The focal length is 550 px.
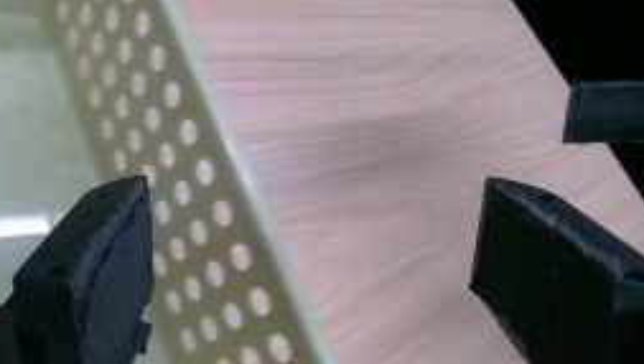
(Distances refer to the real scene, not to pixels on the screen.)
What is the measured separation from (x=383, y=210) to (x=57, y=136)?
0.188m

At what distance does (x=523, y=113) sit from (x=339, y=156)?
0.824ft

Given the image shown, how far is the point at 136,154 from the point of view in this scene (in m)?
0.204

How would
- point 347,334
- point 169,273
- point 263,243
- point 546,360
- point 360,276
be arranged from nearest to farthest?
point 546,360 → point 263,243 → point 169,273 → point 347,334 → point 360,276

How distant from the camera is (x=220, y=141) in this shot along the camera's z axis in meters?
0.172

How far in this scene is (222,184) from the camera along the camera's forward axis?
0.570ft

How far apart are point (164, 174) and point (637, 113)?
186 millimetres

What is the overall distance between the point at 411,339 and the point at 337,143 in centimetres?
11.9

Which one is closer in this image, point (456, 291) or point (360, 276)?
point (360, 276)

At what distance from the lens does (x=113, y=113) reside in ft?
0.693

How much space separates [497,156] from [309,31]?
182mm

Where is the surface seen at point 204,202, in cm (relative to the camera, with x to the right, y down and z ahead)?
(-3.9, 0.7, 18.1)

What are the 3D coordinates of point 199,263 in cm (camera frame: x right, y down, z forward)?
(-4.2, 2.8, 18.7)

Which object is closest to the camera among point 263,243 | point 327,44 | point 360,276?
point 263,243

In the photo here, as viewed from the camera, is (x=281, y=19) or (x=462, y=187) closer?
(x=281, y=19)

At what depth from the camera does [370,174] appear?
34.2 cm

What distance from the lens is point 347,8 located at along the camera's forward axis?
41.6 cm

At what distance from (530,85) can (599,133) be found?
0.343m

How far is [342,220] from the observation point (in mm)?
309

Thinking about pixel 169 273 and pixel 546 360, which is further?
pixel 169 273

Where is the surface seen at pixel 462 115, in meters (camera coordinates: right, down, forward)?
(0.108, -0.052, 0.444)

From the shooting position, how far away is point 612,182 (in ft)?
1.834

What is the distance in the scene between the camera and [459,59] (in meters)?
0.486
